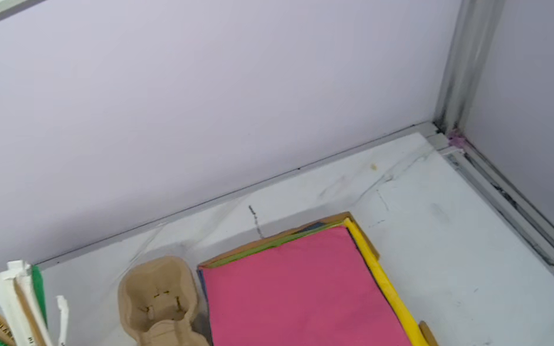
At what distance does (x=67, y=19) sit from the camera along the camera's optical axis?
0.402m

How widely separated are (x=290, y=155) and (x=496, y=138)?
0.273m

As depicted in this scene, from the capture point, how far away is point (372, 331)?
453mm

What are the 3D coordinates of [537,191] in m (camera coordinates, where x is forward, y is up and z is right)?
(0.634, -0.029, 0.319)

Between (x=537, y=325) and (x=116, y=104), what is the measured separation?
52.8 cm

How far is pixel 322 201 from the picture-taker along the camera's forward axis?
0.632 metres

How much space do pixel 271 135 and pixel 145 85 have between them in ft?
0.705

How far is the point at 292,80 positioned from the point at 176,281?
0.301 m

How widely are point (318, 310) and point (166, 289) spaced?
203 mm

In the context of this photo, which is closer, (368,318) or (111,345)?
(368,318)

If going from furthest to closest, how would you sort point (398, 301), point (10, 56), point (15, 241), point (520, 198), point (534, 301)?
point (520, 198)
point (15, 241)
point (534, 301)
point (398, 301)
point (10, 56)

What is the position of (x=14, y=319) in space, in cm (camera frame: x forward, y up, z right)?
(34.4, -14.2, -26.9)

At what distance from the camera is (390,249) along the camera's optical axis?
22.53 inches

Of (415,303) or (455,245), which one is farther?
(455,245)

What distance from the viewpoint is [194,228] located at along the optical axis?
24.22 inches

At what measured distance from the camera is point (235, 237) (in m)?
0.600

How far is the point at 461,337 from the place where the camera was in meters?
0.497

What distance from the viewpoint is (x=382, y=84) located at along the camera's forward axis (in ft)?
2.144

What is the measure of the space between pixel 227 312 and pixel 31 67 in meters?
0.355

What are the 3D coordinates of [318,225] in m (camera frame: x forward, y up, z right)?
(0.543, -0.065, 0.046)

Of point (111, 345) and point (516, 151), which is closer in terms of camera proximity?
point (111, 345)

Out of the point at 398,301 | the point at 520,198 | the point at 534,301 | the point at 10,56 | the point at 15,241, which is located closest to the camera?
the point at 10,56

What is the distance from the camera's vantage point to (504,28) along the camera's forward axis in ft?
1.972
